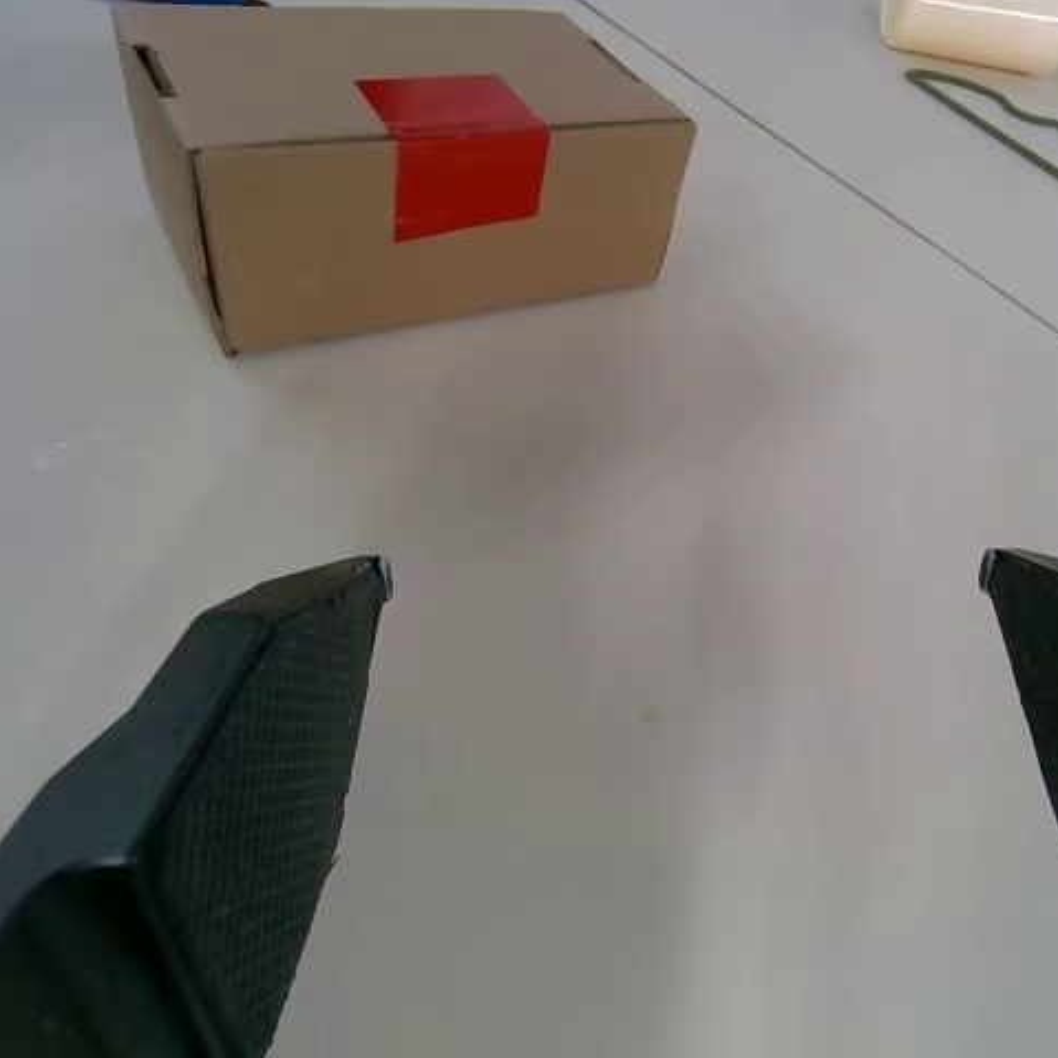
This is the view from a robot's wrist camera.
object width the red tape located at (473, 146) (metres):
0.041
d(the box located at (361, 168), the red tape located at (473, 146)) (metres):
0.029
